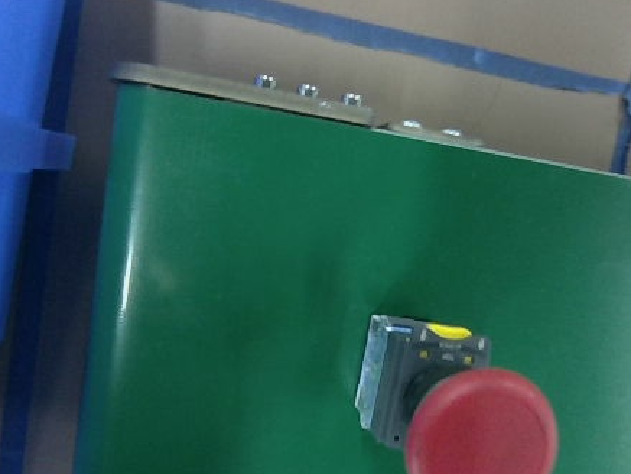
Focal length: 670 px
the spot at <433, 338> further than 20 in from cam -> Nope.
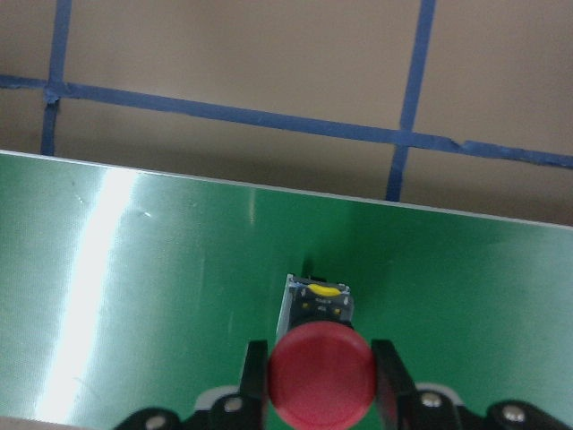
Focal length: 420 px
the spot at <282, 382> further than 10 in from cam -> Nope.
